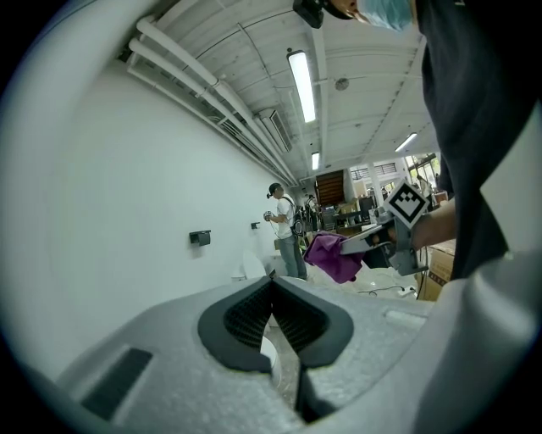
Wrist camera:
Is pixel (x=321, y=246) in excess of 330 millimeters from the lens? no
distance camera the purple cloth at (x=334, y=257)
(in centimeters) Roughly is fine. 24 centimeters
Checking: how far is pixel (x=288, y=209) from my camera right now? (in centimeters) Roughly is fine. 173 centimeters
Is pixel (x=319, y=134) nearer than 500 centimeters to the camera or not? yes
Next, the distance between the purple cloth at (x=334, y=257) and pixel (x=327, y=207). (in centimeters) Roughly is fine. 567 centimeters
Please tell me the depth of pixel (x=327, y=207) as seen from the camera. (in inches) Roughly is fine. 212 inches
